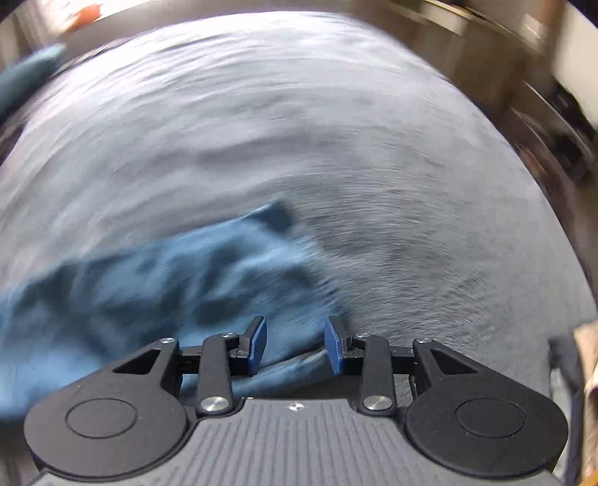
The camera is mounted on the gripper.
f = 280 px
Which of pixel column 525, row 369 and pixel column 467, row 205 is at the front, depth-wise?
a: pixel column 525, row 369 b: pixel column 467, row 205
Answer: a: pixel column 525, row 369
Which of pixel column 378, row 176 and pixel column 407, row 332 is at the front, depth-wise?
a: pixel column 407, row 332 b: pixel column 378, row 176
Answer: a: pixel column 407, row 332
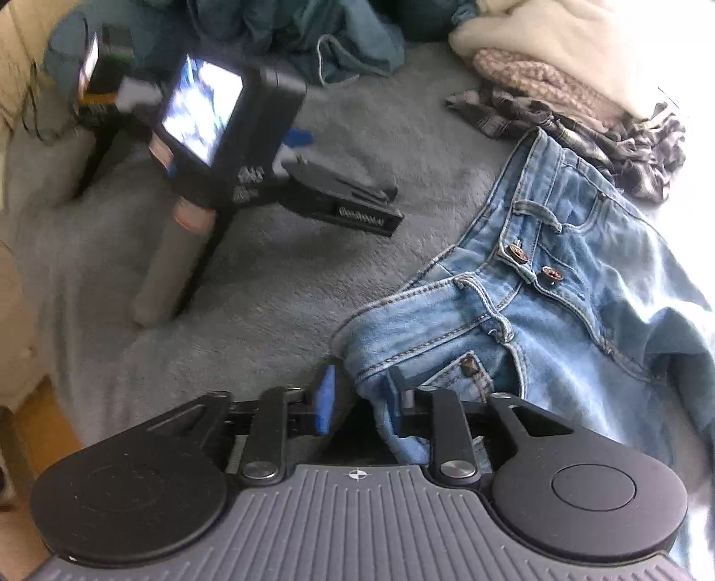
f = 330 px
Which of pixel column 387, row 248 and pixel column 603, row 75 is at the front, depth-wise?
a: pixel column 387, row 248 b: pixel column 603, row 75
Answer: a: pixel column 387, row 248
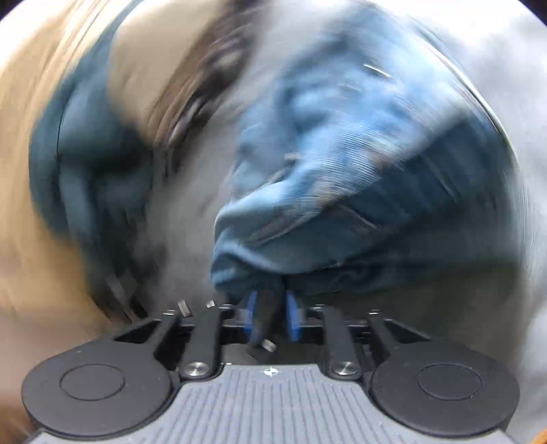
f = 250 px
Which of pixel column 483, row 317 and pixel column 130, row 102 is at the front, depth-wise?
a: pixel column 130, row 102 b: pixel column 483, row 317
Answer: b: pixel column 483, row 317
